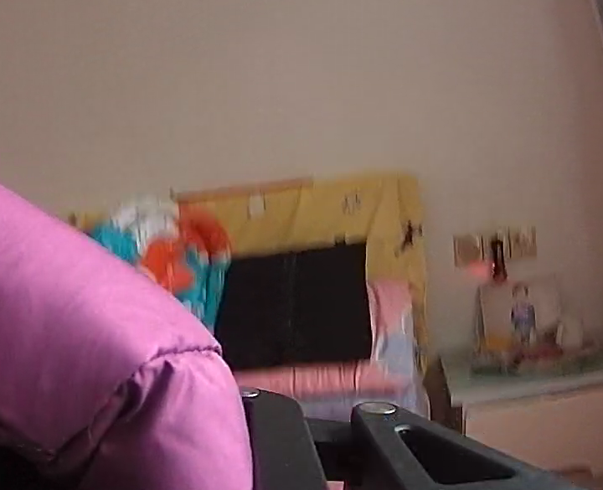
- Let me know the depth of the nightstand seen at (555, 404). Give it in m.
- 1.31 m
- camera to pixel (215, 122) distance pls
Give it in m.
- 1.81 m
- Which is further off, pixel (420, 109) or pixel (278, 356)?
- pixel (420, 109)
- How far is pixel (414, 194) to the nightstand seen at (555, 404) in m?
- 0.69 m
- Distance of pixel (430, 183) from the lens in m?
- 1.73 m
